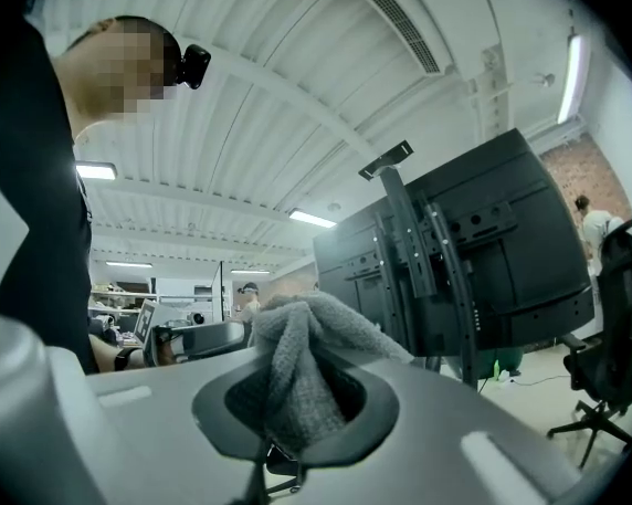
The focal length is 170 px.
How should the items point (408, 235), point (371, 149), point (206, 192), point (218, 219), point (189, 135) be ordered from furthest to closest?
point (218, 219), point (206, 192), point (371, 149), point (189, 135), point (408, 235)

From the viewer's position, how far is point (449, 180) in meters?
0.538

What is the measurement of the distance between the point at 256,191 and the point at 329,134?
1.284 metres

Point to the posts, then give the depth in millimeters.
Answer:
(420, 258), 521 millimeters

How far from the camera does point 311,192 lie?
2.532 m

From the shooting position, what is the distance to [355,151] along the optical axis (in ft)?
6.107

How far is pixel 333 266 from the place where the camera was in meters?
0.942

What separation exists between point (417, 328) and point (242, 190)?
2.480 meters

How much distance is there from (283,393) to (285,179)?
7.844 feet

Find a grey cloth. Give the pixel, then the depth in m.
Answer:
(302, 363), 0.084 m

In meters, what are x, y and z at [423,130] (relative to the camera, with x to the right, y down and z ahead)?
(1.305, -1.446, 1.580)

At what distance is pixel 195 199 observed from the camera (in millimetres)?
1919

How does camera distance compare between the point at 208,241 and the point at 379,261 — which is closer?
the point at 379,261

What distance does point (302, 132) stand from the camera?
1534 millimetres

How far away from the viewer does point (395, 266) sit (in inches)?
22.69

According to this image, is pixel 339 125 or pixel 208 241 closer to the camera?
pixel 339 125

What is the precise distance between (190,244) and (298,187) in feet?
8.657

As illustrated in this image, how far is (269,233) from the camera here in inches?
140.54

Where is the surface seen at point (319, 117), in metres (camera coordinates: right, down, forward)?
(0.053, -1.212, 1.279)
